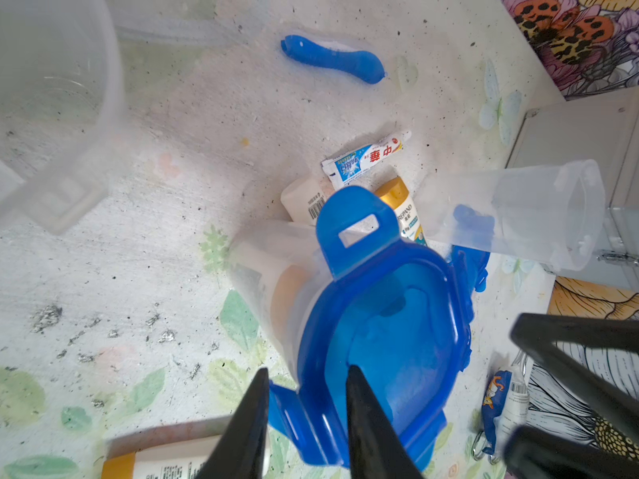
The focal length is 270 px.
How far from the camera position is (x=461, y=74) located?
1.079 ft

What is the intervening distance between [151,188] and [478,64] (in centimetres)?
39.6

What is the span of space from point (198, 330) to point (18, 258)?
0.365 feet

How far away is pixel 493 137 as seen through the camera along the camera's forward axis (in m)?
0.379

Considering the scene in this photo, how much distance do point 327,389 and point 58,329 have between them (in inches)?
6.91

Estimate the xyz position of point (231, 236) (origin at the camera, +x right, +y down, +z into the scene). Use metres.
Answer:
(-0.069, -0.002, 0.208)

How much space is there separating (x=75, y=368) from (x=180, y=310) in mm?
66

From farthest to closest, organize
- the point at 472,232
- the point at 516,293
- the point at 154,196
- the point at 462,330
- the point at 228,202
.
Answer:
the point at 516,293
the point at 472,232
the point at 228,202
the point at 154,196
the point at 462,330

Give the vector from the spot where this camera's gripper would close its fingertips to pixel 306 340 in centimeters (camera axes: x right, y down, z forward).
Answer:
(-0.2, -1.4, 0.2)

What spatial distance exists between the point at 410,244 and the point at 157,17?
0.204m

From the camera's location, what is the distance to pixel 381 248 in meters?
0.109

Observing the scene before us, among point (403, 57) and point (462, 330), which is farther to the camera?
point (403, 57)

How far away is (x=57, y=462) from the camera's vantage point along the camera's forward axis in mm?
170

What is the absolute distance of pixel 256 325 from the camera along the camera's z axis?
22.8 cm

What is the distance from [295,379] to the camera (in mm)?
103

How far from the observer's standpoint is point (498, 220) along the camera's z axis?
238 mm

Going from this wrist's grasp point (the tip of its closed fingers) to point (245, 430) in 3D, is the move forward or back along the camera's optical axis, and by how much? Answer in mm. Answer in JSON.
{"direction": "back", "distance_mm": 29}

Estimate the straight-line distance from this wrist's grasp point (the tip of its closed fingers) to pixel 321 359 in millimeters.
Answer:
9

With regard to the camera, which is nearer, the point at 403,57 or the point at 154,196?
the point at 154,196

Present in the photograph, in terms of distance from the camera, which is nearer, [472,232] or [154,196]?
[154,196]

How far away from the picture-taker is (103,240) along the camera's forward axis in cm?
16.7

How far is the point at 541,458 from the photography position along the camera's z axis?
3.44 inches

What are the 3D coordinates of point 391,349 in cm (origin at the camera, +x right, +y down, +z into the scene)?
(3.1, 4.4, 11.8)

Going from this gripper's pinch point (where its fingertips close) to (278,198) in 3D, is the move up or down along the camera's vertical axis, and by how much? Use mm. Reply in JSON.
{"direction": "up", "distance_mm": 81}

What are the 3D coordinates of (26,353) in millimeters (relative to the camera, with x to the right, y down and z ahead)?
(-174, 64, 155)

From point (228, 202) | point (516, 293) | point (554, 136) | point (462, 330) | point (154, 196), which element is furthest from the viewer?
point (516, 293)

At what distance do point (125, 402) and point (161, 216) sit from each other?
124 mm
